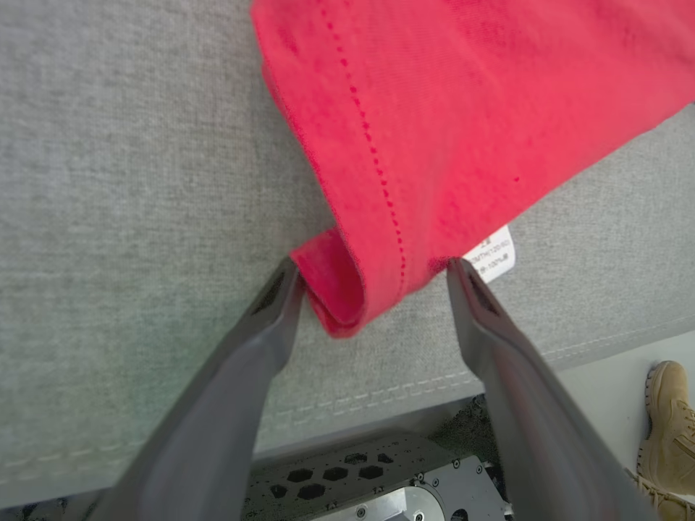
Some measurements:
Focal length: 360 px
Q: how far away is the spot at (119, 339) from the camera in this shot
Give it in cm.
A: 8.4 cm.
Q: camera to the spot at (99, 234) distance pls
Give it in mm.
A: 81 mm.
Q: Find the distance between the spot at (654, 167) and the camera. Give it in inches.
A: 7.0 in.
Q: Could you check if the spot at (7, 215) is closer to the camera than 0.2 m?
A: Yep.
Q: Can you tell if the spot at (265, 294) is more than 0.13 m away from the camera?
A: Nope.
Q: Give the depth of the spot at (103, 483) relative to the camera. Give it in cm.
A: 8.4 cm.
